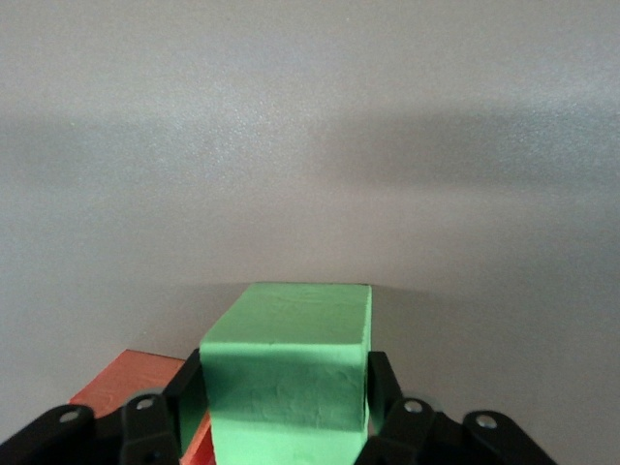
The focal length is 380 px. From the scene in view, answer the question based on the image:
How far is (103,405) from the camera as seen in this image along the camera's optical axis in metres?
0.172

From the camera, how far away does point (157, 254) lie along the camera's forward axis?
196mm

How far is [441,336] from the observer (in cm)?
18.6

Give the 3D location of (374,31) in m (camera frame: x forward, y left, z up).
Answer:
(0.156, -0.026, 0.086)

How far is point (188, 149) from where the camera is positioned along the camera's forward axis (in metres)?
0.179

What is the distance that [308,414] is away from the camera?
0.134 metres

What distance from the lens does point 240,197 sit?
0.182 meters

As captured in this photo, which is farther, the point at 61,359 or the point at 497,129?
the point at 61,359

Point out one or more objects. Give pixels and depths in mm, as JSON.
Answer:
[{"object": "green block", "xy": [287, 373], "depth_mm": 131}]

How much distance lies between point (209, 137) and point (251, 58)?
4.0cm

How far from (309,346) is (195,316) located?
0.096 m

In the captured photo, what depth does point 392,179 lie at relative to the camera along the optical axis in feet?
0.558

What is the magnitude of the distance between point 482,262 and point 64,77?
217 millimetres

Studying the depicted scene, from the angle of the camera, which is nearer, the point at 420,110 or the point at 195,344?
the point at 420,110

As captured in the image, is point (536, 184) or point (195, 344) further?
point (195, 344)

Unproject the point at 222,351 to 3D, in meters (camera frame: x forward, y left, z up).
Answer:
(0.133, 0.032, -0.041)

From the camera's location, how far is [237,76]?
16.8 centimetres

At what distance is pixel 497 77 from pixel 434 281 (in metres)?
0.092
